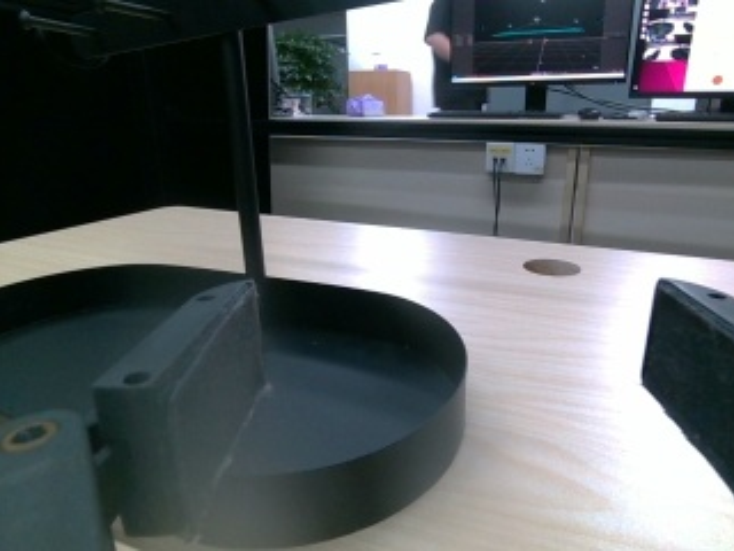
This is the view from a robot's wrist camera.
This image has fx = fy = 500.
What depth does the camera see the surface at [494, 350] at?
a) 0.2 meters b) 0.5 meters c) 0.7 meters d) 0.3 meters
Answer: d
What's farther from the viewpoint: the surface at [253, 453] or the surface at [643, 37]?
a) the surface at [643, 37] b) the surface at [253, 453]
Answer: a
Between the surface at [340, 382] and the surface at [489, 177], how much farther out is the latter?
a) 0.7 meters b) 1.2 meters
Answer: b
